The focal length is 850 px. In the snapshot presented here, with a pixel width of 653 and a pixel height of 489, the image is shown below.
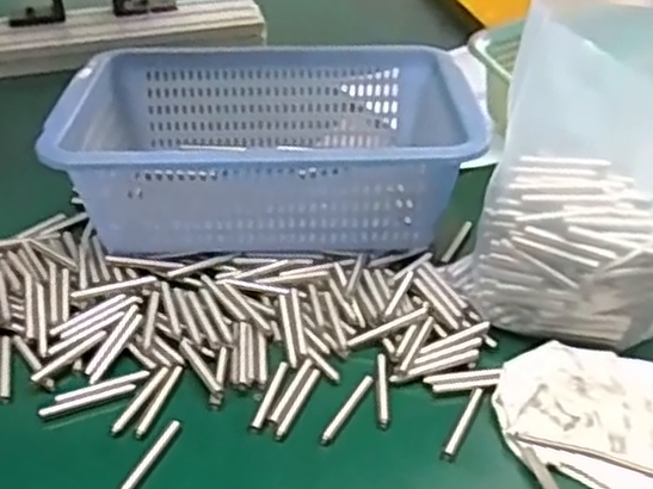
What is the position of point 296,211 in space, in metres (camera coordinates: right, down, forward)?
(-0.022, -0.024, 0.615)

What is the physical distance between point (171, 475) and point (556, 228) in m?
0.271

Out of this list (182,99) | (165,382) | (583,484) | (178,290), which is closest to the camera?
(583,484)

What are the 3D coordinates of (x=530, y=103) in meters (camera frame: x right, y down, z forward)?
(0.122, -0.084, 0.516)

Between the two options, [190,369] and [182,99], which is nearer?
[190,369]

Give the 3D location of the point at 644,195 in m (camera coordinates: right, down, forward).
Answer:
(0.196, -0.030, 0.530)

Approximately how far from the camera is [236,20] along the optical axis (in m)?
0.999

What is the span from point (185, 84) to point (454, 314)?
338 mm

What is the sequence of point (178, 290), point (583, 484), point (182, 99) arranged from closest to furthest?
point (583, 484) < point (178, 290) < point (182, 99)

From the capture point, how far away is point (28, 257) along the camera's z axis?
63.6cm

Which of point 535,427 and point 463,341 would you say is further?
point 463,341

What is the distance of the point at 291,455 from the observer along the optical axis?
48.9cm

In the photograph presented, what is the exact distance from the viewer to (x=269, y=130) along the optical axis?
2.574 feet

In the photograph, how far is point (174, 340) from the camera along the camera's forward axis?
55.9cm

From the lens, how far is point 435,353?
21.56 inches

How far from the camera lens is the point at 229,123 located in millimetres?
780

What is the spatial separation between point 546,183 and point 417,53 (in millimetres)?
233

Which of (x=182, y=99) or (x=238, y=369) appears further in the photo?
(x=182, y=99)

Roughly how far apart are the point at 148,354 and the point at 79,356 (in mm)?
46

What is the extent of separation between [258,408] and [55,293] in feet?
0.590

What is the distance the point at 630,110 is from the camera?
0.504 meters

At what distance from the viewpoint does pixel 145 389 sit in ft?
1.731

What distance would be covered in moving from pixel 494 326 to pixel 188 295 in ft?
0.699
